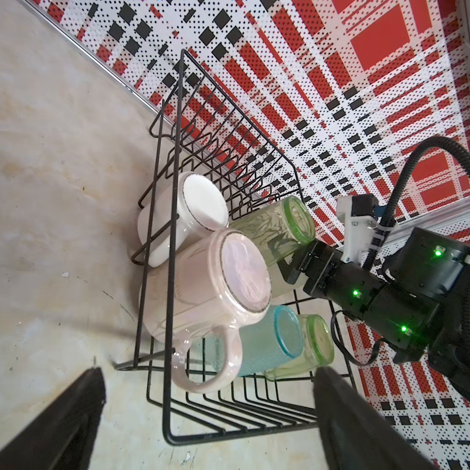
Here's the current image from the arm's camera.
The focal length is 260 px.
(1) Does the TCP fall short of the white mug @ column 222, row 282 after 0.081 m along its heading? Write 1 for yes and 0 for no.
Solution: 1
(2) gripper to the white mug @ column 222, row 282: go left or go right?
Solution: right
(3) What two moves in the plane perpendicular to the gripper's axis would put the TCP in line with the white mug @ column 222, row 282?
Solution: right by 0.014 m and down by 0.043 m
